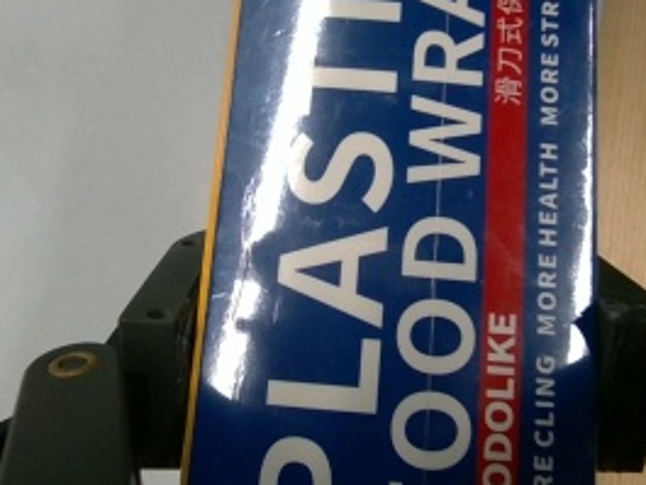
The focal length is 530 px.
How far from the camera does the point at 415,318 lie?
0.072 m

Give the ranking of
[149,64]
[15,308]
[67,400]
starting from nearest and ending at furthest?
[67,400] → [15,308] → [149,64]

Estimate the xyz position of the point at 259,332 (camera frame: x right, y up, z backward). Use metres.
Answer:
(-0.009, -0.013, -0.073)

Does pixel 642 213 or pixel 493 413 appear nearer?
pixel 493 413

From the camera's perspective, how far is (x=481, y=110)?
7.7 centimetres

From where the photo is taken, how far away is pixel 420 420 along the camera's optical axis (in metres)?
0.069

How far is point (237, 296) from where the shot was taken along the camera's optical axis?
7.4cm

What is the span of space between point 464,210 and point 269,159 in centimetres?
2.9

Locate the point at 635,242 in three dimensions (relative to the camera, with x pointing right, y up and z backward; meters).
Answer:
(0.123, 0.000, -0.209)

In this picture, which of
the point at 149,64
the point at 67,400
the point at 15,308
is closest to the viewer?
the point at 67,400

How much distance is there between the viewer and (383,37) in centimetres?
8.0

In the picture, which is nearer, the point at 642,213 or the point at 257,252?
the point at 257,252

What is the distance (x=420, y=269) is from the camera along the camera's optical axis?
0.073m

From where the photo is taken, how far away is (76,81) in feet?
0.628

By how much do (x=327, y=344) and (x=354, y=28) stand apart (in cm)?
4.7

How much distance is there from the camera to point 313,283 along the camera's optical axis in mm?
74

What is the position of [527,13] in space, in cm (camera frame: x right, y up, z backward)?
(3.0, 3.4, -8.0)

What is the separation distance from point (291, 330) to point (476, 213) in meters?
0.030

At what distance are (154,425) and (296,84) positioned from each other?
0.176 ft

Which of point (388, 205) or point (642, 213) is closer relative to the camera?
point (388, 205)

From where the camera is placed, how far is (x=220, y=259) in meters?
0.076

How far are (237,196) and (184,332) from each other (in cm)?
2.1

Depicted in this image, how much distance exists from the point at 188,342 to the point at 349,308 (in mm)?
24
